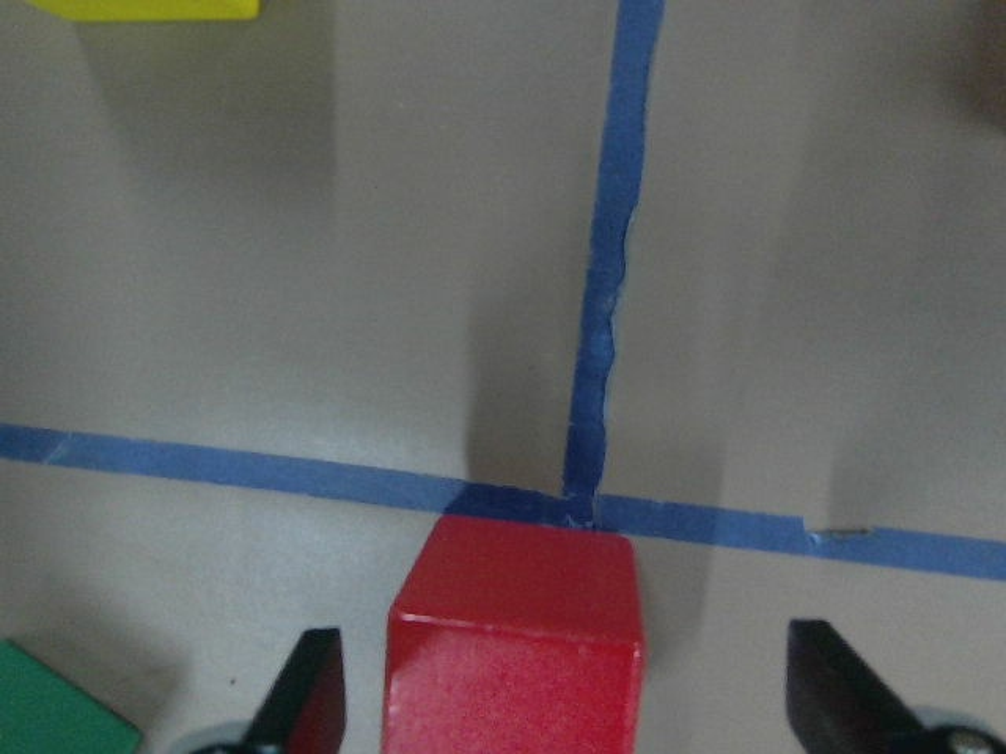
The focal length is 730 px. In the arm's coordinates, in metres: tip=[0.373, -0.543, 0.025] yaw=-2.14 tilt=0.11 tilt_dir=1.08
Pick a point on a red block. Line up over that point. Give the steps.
Red block: pixel (514, 624)
Spot straight below the gripper: (559, 640)
Offset right in the image ≈ -0.007 m
Offset up in the image ≈ 0.013 m
Image right, in the arm's axes = (cos(yaw), sin(yaw)) = (cos(-2.14), sin(-2.14)) = (-0.539, -0.842)
Image up, in the arm's axes = (-sin(yaw), cos(yaw)) = (0.842, -0.539)
Move = offset right × image right + offset up × image up = -0.007 × (-0.539, -0.842) + 0.013 × (0.842, -0.539) = (0.015, -0.001) m
Goal = tip + move = (0.373, -0.543) + (0.015, -0.001) = (0.388, -0.544) m
Length of the move = √(0.015² + (-0.001)²) = 0.015 m
Lined up to begin with (within 0.02 m)? 0.015 < 0.02, so yes
